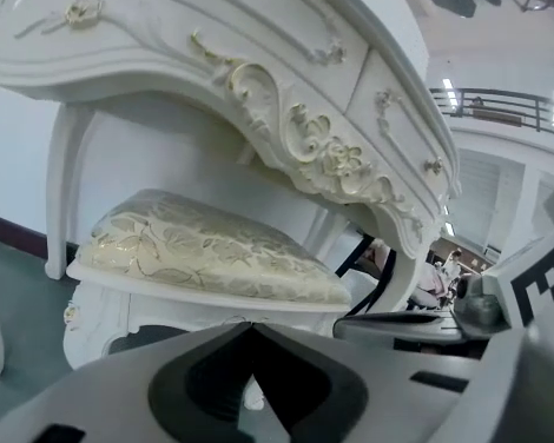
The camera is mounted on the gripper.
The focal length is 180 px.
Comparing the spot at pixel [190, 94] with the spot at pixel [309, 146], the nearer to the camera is the spot at pixel [190, 94].
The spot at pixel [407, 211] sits 11.0 inches from the camera.
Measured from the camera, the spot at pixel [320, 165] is 7.1 inches away.
